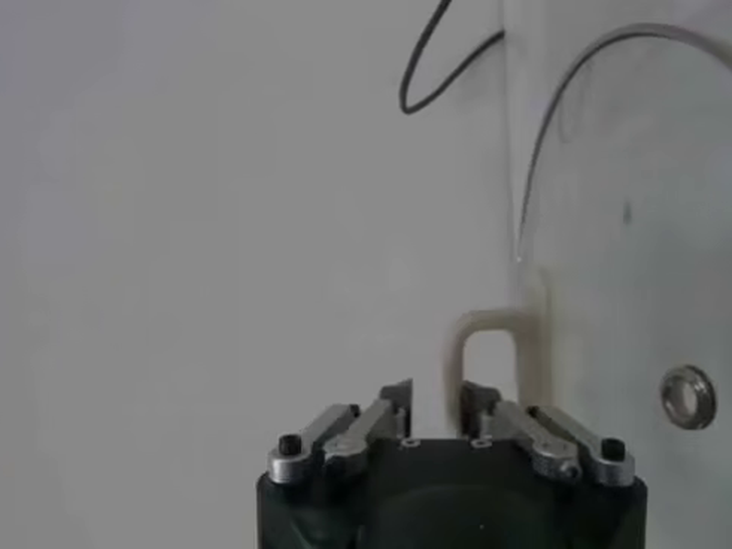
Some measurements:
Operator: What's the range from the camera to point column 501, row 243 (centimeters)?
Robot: 53.5 centimeters from the camera.
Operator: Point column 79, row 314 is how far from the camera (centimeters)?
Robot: Around 55.9 centimeters.
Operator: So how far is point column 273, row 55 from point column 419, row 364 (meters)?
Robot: About 0.373 meters.
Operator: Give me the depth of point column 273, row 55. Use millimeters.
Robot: Close to 541 millimeters.
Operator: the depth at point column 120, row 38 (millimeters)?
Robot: Estimated at 545 millimeters.
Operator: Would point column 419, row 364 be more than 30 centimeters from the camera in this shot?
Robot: Yes
